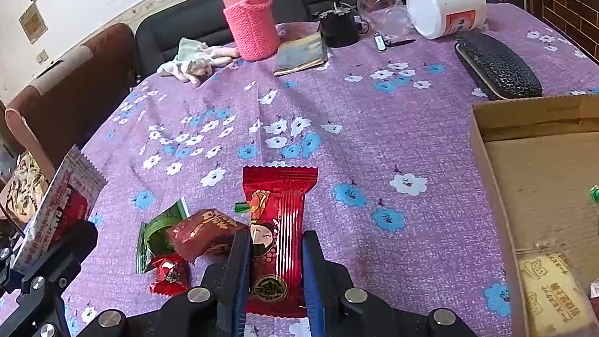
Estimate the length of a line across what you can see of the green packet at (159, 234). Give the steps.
Actual size: about 3.2 cm
Edge pixels: (149, 220), (173, 253)
Size in the image = sqrt((173 - 149)^2 + (253 - 220)^2) = 41 px
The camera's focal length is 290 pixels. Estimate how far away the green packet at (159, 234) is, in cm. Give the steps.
Depth = focal length * actual size / size in the image = 290 * 3.2 / 41 = 22.6 cm
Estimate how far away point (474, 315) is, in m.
0.12
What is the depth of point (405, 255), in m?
0.16
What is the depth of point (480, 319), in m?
0.12
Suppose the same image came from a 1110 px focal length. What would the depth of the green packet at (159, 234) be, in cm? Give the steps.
Depth = focal length * actual size / size in the image = 1110 * 3.2 / 41 = 86.6 cm
